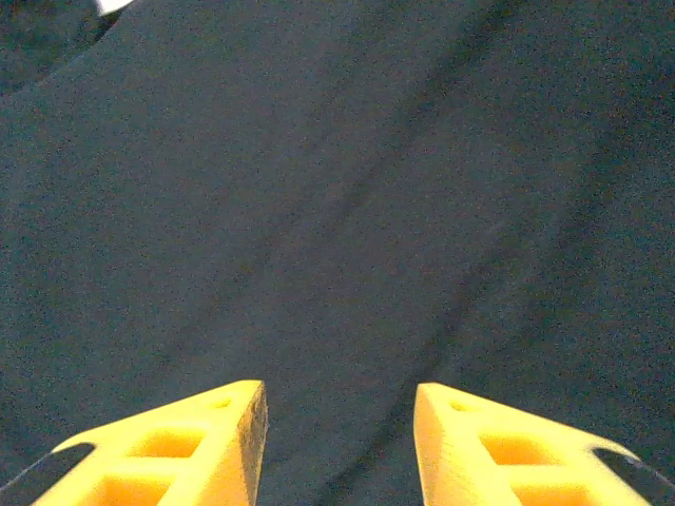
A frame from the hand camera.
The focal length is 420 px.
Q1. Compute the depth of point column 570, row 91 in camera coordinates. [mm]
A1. Roughly 194 millimetres

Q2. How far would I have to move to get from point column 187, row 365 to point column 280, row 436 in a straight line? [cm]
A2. Roughly 8.7 centimetres

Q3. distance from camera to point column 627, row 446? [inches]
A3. Roughly 6.8 inches

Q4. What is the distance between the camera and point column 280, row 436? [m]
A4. Roughly 0.251 metres

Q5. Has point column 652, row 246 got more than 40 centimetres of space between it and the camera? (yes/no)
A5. No

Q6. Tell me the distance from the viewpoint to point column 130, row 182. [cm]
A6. Roughly 33.3 centimetres

